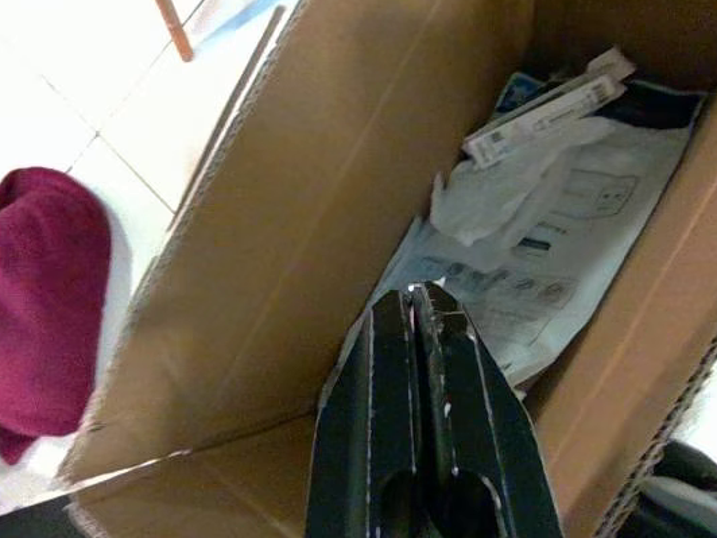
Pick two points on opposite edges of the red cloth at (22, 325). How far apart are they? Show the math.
Actual span: about 41.0 cm
Opposite edges: (22, 170), (22, 455)
Span in pixels = 455 - 170 = 285 px
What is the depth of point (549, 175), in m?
0.476
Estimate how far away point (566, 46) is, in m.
0.526
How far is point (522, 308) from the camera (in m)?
0.411
